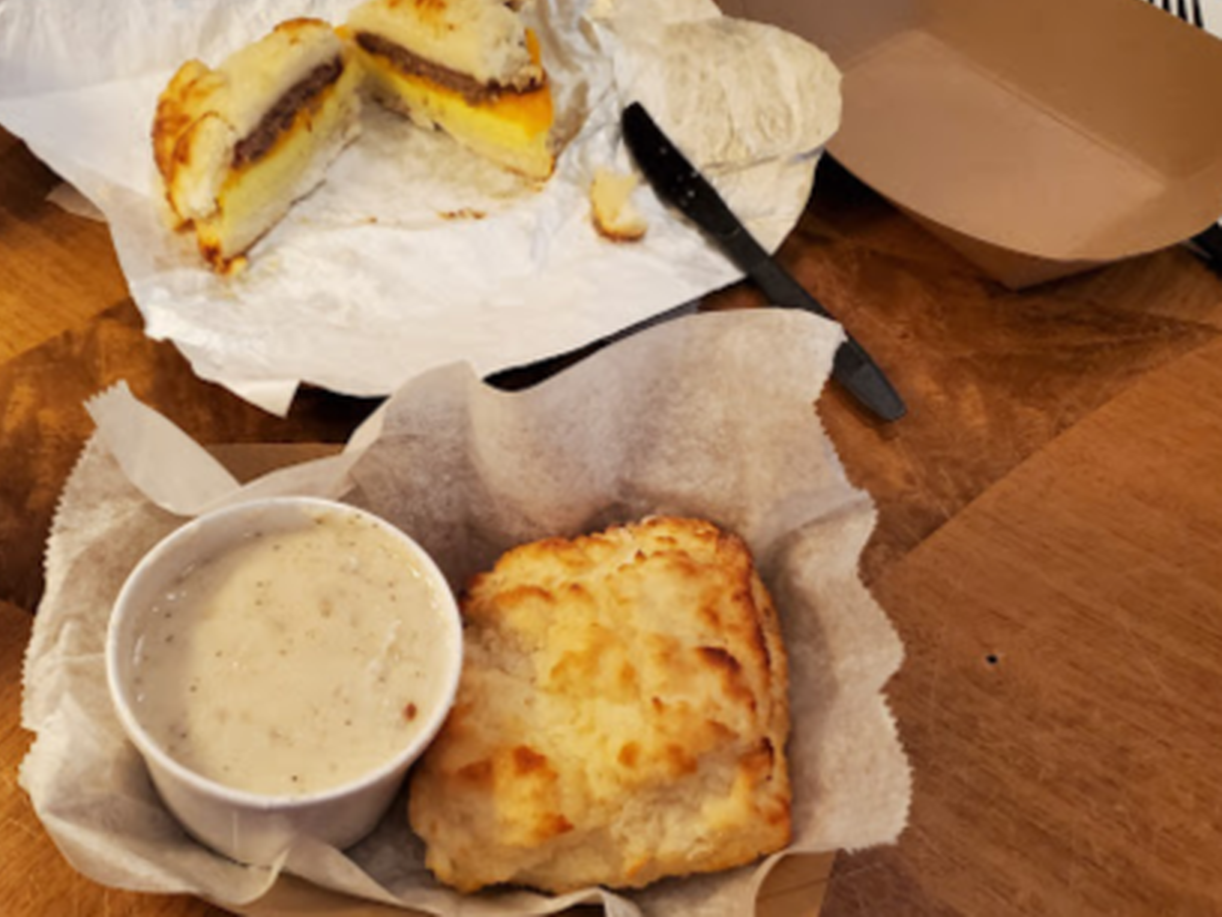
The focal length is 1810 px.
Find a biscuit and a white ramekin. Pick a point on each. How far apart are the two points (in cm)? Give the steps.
Biscuit: at (612, 717), depth ≈ 46.3 cm
White ramekin: at (232, 804), depth ≈ 43.3 cm
Gap across the image ≈ 9.5 cm
Depth gap = 46.3 - 43.3 = 3.0 cm
Total distance = √(gap across the image² + depth gap²) = √(9.5² + 3.0²) = 10.0 cm
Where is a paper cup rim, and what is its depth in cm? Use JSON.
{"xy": [253, 795], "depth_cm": 43.3}
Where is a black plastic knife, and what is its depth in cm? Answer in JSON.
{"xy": [747, 253], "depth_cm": 64.3}
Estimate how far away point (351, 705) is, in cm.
45.6
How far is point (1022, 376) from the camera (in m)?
0.604
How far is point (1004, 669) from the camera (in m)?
0.517
